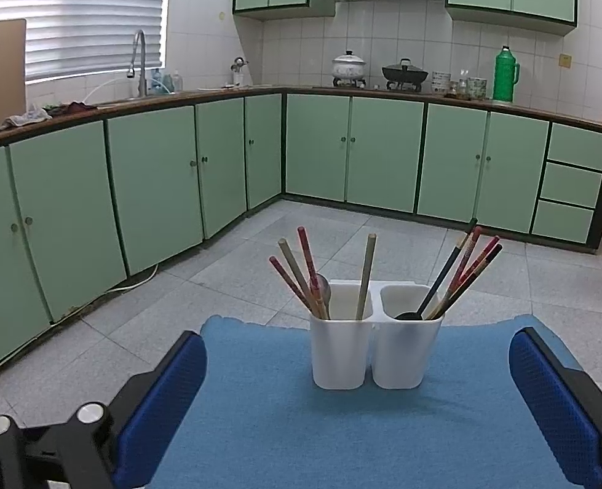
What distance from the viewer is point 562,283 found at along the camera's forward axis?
155.4cm

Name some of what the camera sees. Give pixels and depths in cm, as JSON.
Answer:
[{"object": "black spoon", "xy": [407, 315], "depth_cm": 41.2}, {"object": "blue mat", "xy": [357, 469], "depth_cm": 34.7}, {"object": "white two-compartment utensil holder", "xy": [375, 347], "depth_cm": 43.1}, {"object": "grey tiled floor", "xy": [542, 278], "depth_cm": 160.8}]

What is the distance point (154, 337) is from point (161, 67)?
5.397 feet

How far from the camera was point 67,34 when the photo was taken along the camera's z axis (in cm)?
143.0

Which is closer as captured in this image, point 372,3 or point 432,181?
point 432,181

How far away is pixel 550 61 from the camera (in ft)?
6.229

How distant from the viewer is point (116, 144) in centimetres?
136.5

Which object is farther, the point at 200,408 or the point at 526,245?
the point at 526,245

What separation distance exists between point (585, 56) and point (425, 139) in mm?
1355

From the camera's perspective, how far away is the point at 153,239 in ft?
5.440

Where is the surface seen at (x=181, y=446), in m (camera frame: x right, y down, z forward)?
(-0.144, 0.230, 0.372)

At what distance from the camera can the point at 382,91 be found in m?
2.107

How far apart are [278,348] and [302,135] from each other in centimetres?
210.1

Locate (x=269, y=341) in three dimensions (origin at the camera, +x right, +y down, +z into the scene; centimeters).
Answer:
(-4.9, 14.3, 54.8)

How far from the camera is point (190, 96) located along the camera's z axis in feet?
5.442

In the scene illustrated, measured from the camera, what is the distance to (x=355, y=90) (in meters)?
2.171

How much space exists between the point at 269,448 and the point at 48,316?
1.275m

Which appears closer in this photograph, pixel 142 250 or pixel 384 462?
pixel 384 462
